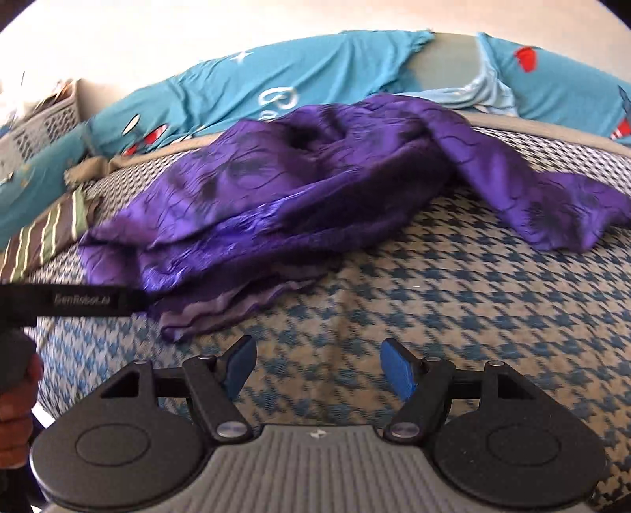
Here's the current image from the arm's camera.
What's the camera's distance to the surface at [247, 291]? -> That's 20.8 cm.
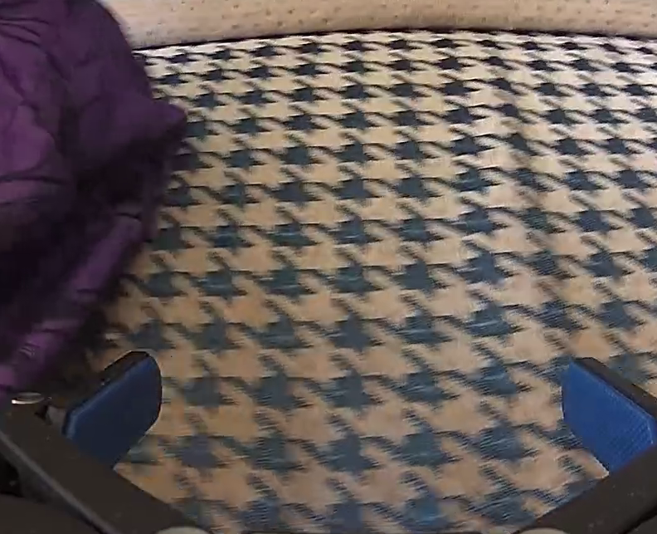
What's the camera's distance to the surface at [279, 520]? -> That's 17.6 cm.
